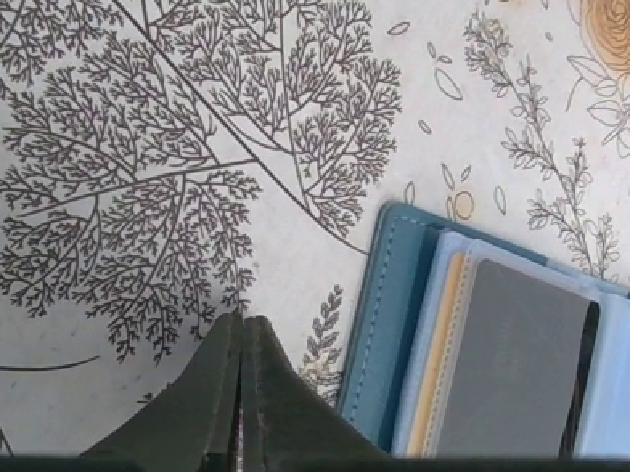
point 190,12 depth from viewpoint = 144 millimetres
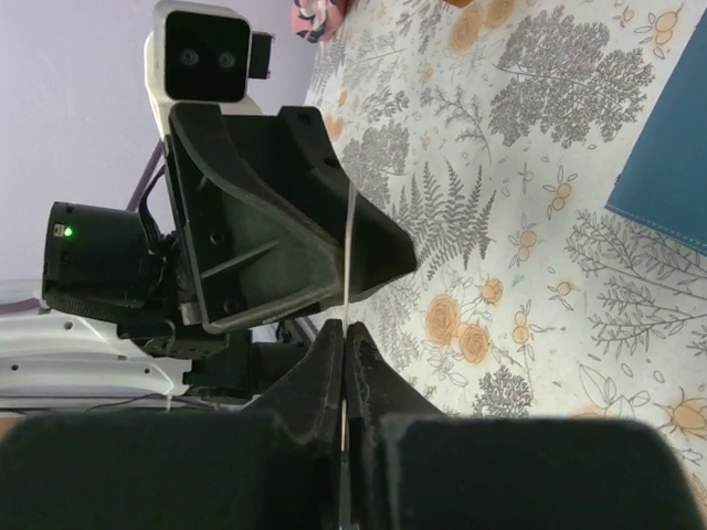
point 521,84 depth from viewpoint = 328 millimetres
